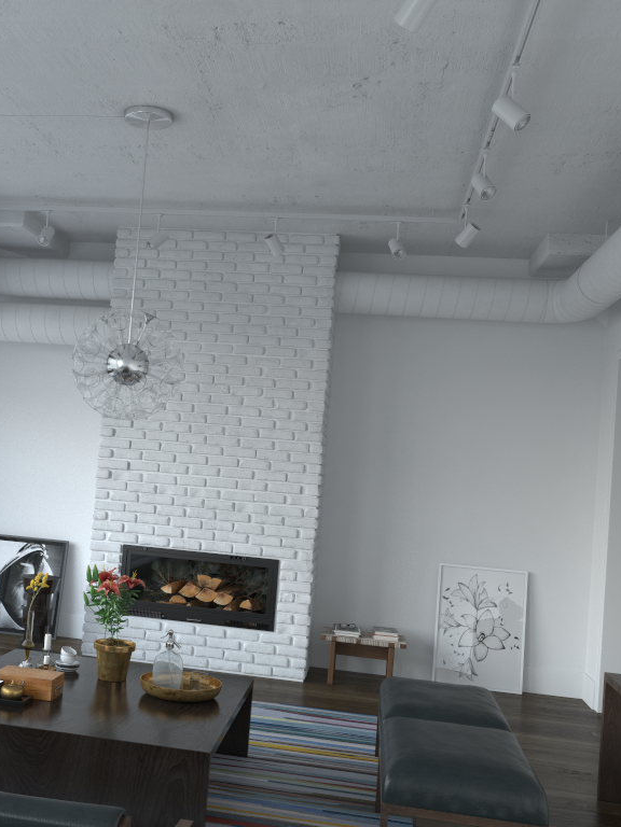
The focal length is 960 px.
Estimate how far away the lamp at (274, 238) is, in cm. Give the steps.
Endpoints: (273, 217), (281, 258)
True size ≈ 27.4 cm
Size in pixels = sqrt((281 - 273)^2 + (258 - 217)^2) = 42 px
Distance from the camera = focal length * true size / size in pixels = 960 * 27.4 / 42 = 626.3 cm
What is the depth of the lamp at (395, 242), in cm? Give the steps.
Endpoints: (397, 224), (404, 258)
True size ≈ 22.3 cm
Size in pixels = sqrt((404 - 397)^2 + (258 - 224)^2) = 35 px
Distance from the camera = focal length * true size / size in pixels = 960 * 22.3 / 35 = 611.7 cm
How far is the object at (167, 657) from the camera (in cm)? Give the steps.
Endpoints: (170, 629), (168, 688)
True size ≈ 28.1 cm
Size in pixels = sqrt((170 - 168)^2 + (688 - 629)^2) = 59 px
Distance from the camera = focal length * true size / size in pixels = 960 * 28.1 / 59 = 457.2 cm
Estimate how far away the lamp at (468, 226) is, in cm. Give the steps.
Endpoints: (468, 200), (456, 244)
True size ≈ 26.8 cm
Size in pixels = sqrt((468 - 456)^2 + (244 - 200)^2) = 46 px
Distance from the camera = focal length * true size / size in pixels = 960 * 26.8 / 46 = 559.3 cm
